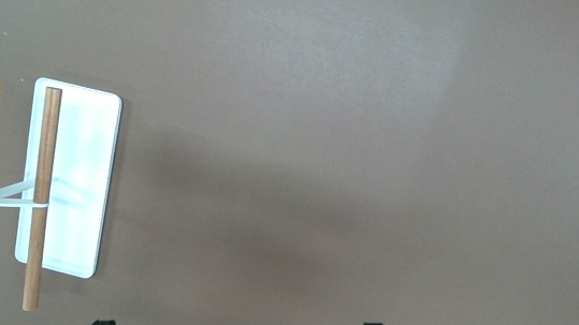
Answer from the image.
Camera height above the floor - 49 centimeters
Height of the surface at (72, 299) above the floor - 0 centimeters
